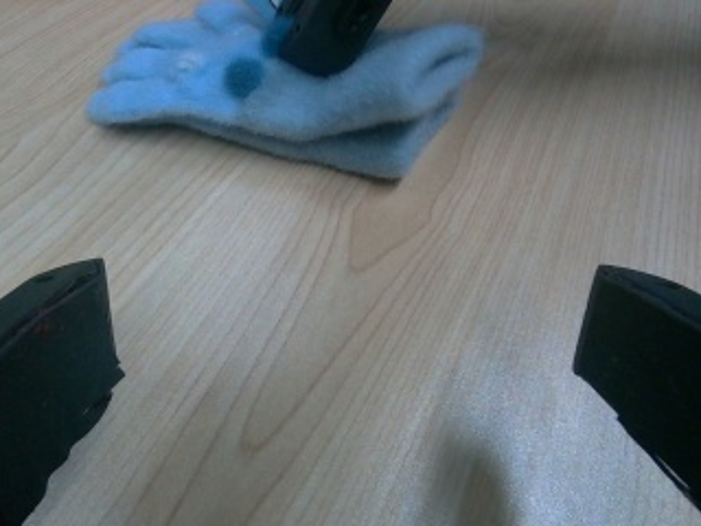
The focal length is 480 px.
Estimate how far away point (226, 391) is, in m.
0.117
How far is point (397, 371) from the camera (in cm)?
12.2
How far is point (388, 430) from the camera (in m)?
0.113
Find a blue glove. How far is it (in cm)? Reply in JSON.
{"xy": [198, 75], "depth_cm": 16.8}
